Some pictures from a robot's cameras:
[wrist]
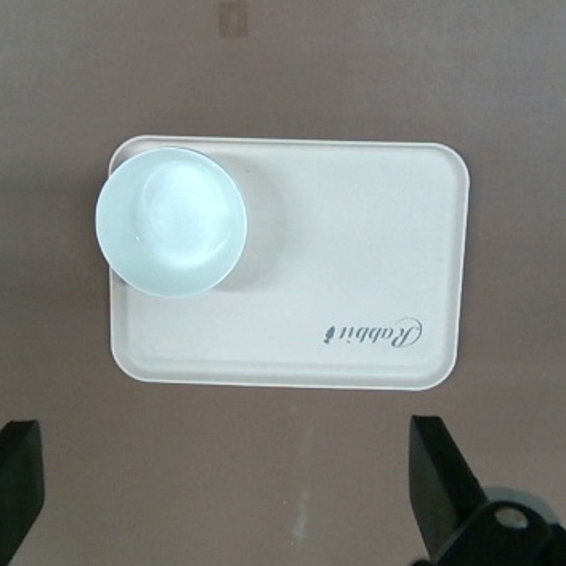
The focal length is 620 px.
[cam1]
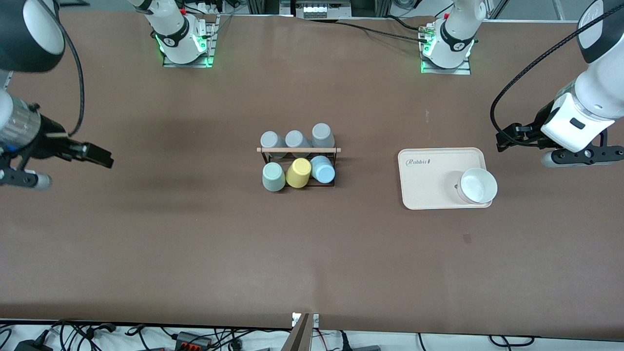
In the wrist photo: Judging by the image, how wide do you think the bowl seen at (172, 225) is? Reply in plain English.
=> The estimated width of the bowl seen at (172, 225) is 4.7 in.
